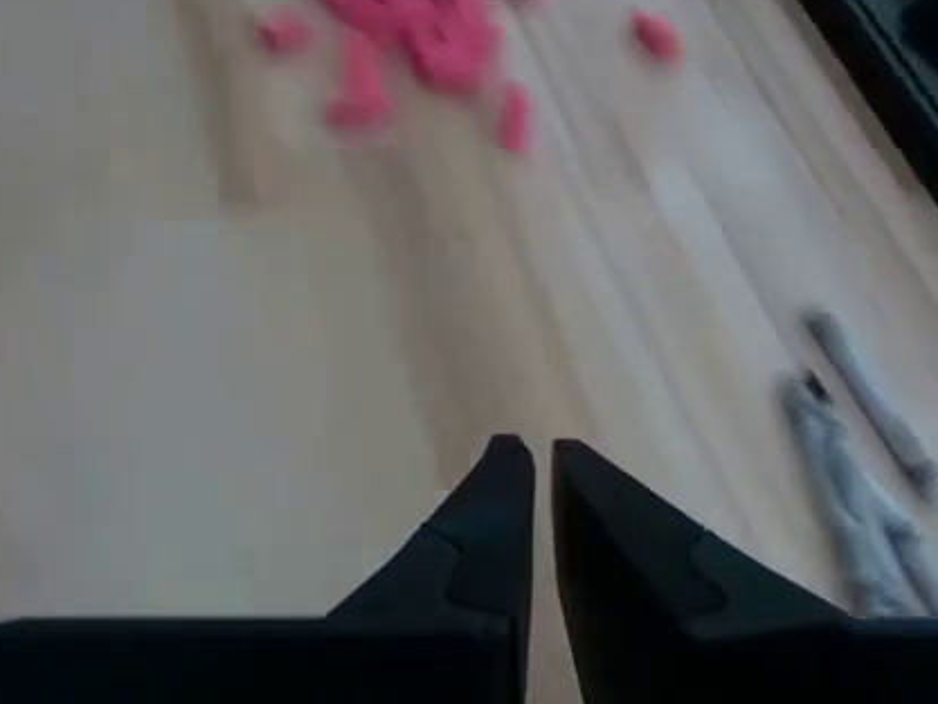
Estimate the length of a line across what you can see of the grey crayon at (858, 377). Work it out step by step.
Physical size ≈ 7.4 cm
Endpoints: (812, 308), (932, 488)
Size in pixels = √((932 − 812)² + (488 − 308)²) = 216 px
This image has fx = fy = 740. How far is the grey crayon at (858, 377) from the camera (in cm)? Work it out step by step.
Depth = focal length × physical size ÷ size in pixels = 740 × 7.4 ÷ 216 = 25.4 cm
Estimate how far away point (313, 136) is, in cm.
24.8
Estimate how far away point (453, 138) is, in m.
0.267
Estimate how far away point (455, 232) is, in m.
0.247
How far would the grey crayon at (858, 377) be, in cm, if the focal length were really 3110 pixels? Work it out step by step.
Depth = focal length × physical size ÷ size in pixels = 3110 × 7.4 ÷ 216 = 106.5 cm
